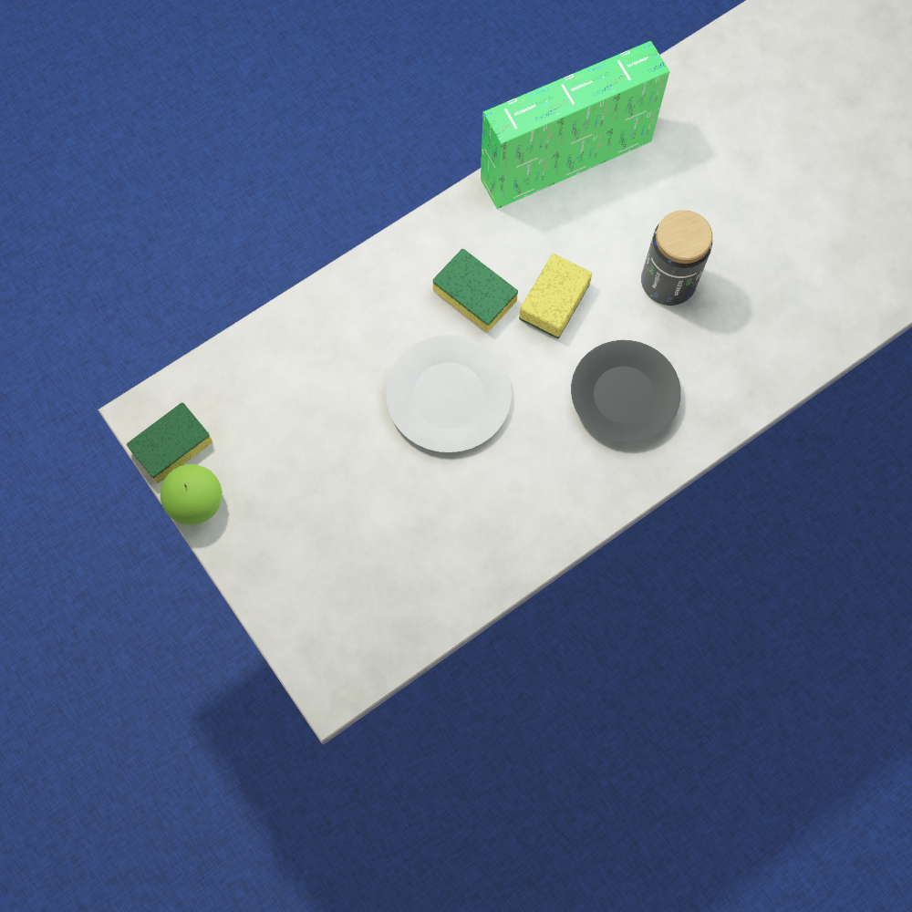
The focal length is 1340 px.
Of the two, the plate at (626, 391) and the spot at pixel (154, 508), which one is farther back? the spot at pixel (154, 508)
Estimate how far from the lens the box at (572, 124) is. 6.1 feet
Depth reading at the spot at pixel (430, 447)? 6.1 feet
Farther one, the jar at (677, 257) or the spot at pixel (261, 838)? the spot at pixel (261, 838)
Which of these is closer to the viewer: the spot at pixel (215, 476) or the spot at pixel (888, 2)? the spot at pixel (215, 476)
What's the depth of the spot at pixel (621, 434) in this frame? 6.2 feet
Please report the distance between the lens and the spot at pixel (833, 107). 6.8 feet
